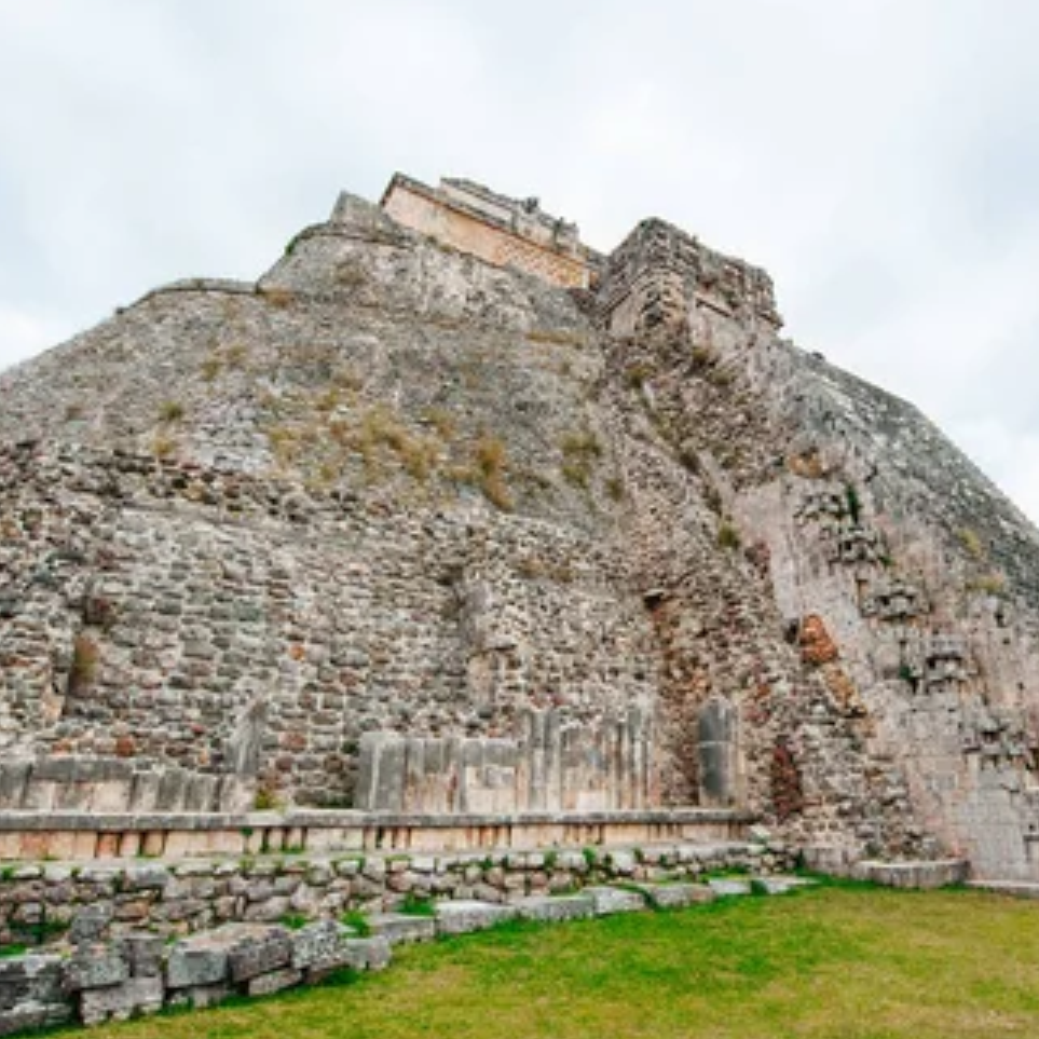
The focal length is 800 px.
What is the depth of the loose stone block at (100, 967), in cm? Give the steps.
Endpoints: (65, 967), (128, 967)
Real size ≈ 35.6 cm
Size in pixels = 128 − 65 = 63 px
Depth = focal length × real size ÷ size in pixels = 800 × 35.6 ÷ 63 = 452.1 cm
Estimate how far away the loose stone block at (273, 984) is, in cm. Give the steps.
Endpoints: (245, 990), (301, 975)
Real size ≈ 36.1 cm
Size in pixels = √((301 − 245)² + (990 − 975)²) = 58 px
Depth = focal length × real size ÷ size in pixels = 800 × 36.1 ÷ 58 = 497.9 cm
